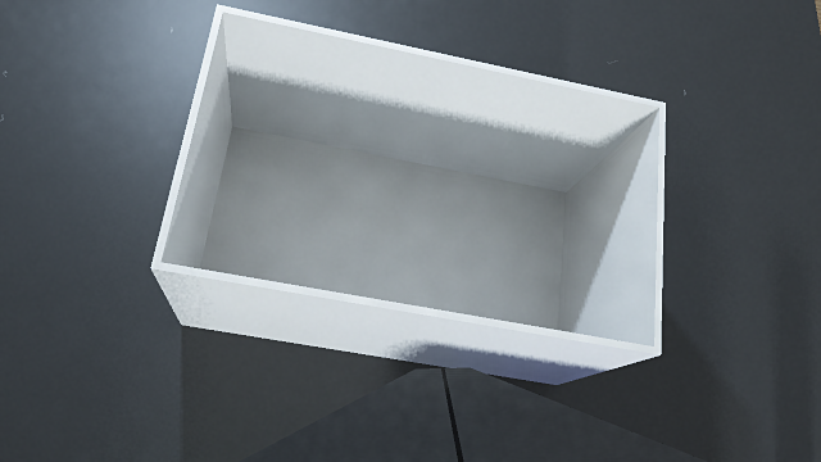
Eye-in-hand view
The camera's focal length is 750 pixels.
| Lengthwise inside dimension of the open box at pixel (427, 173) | 21.8cm |
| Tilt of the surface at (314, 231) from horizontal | 0 deg |
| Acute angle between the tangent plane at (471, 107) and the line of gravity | 0 deg |
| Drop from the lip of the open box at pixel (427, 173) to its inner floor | 12.4cm |
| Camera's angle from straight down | 21 deg |
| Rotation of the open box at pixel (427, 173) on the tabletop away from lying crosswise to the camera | 7 deg |
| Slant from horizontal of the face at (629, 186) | 90 deg |
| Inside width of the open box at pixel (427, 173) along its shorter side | 12.2cm |
